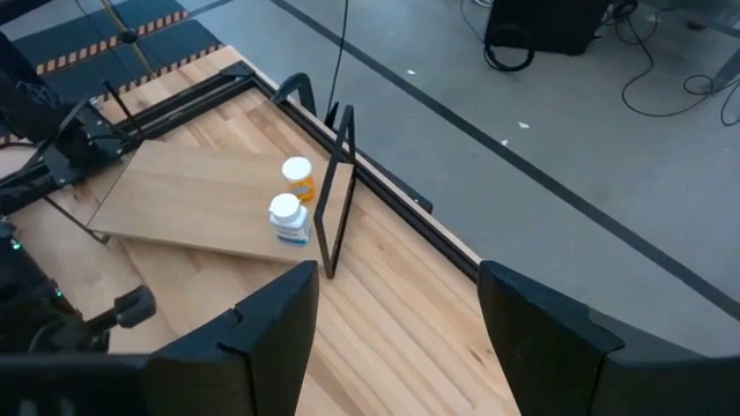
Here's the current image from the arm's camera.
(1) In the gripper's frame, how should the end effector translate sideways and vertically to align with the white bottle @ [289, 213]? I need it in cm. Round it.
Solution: Left by 12 cm / down by 13 cm
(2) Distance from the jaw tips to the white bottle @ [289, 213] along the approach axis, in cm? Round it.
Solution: 38 cm
